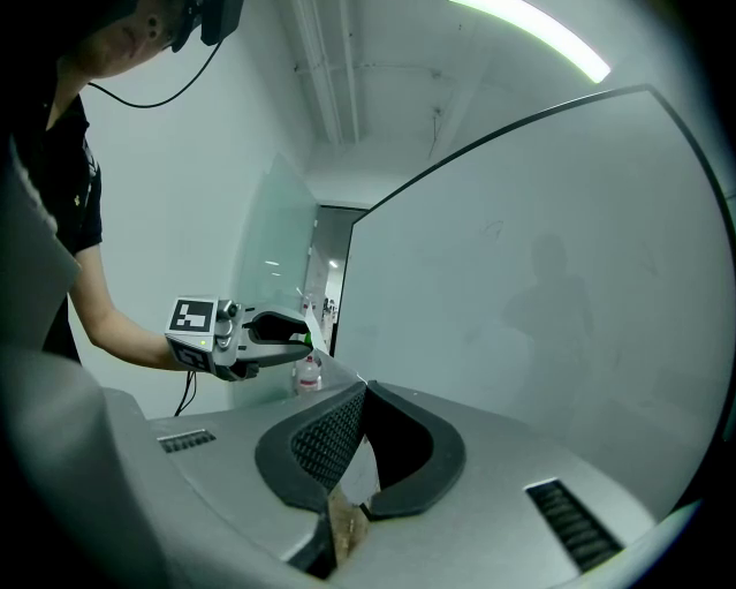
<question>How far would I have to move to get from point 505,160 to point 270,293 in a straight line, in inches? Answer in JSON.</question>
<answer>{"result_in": 64.3}</answer>
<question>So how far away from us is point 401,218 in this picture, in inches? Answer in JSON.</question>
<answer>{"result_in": 21.0}</answer>
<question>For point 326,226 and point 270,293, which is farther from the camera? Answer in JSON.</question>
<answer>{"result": "point 326,226"}</answer>
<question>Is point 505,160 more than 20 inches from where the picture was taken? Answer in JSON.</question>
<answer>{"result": false}</answer>
